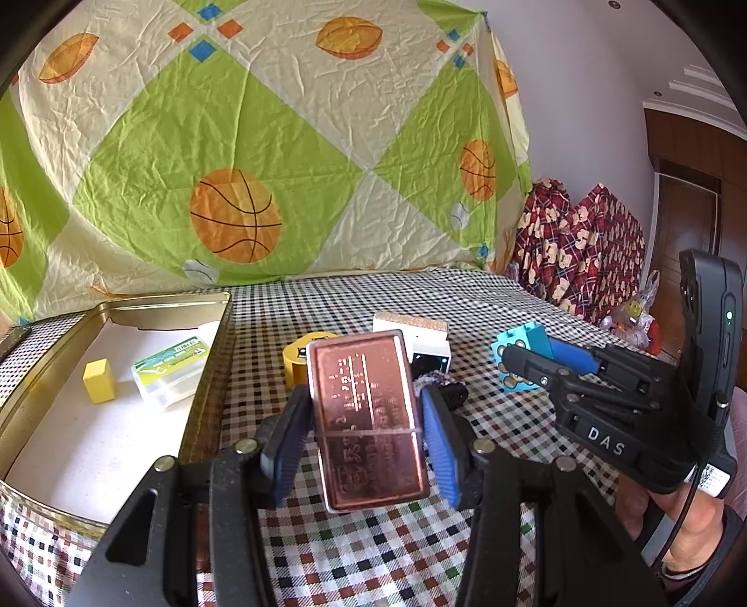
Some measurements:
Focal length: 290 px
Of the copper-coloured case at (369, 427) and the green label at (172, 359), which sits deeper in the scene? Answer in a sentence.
Of the copper-coloured case at (369, 427) and the green label at (172, 359), the one sitting further away is the green label.
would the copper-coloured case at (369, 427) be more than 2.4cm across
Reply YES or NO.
YES.
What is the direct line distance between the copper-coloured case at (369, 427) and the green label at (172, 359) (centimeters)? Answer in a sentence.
Between the copper-coloured case at (369, 427) and the green label at (172, 359), the distance is 19.1cm.
